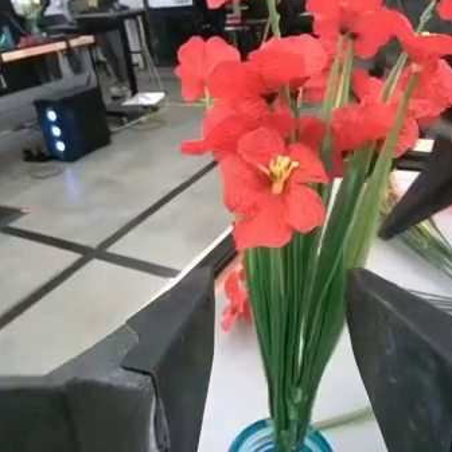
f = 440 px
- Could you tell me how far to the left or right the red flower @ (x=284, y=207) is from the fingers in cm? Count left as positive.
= -0.2
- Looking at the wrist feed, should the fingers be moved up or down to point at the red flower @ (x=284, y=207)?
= up
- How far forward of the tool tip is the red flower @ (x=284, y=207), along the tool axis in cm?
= 1.8
